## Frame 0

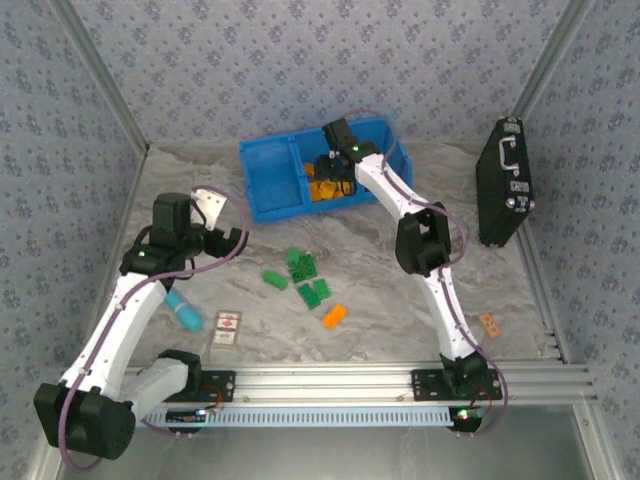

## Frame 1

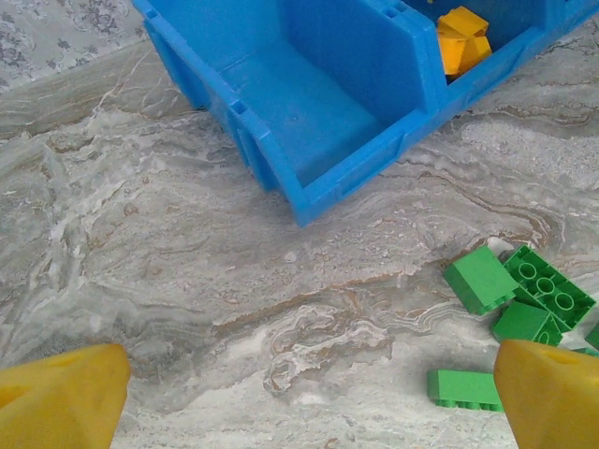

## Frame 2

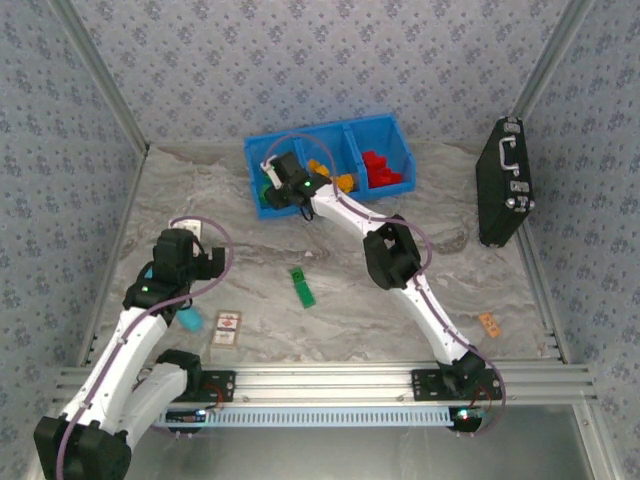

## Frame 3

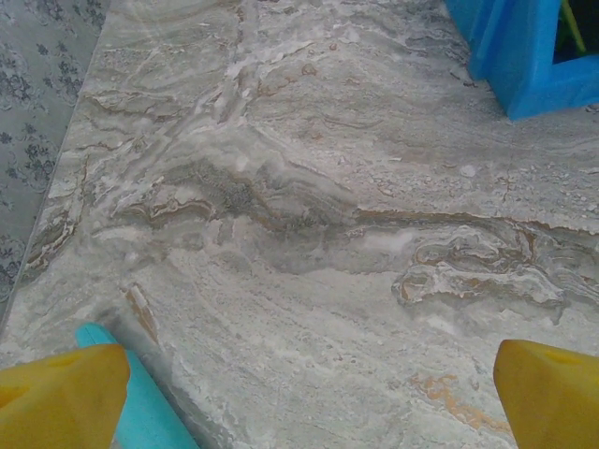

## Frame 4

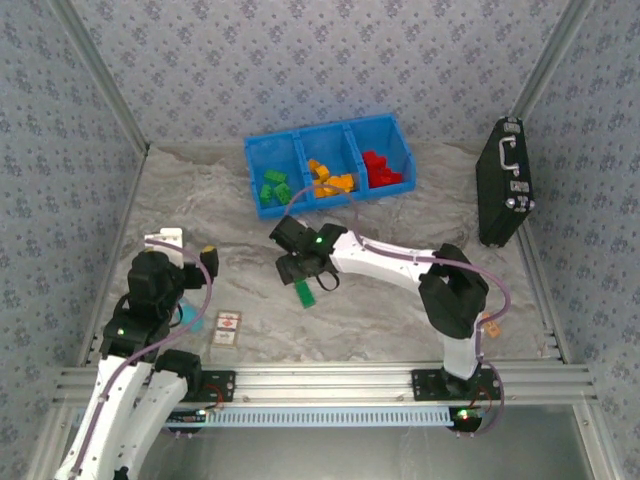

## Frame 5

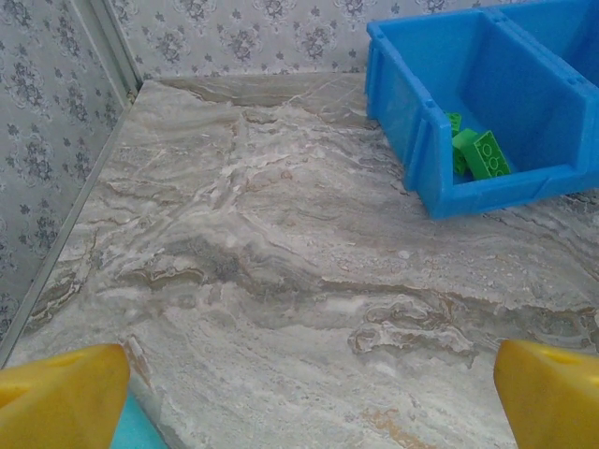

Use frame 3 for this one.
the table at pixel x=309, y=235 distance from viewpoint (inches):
10.7
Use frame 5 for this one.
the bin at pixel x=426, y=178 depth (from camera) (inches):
14.2
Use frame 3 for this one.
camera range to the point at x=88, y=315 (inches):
10.8
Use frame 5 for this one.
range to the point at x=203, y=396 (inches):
11.5
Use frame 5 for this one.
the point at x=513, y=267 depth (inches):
13.8
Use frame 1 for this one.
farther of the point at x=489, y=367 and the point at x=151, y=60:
point at x=151, y=60
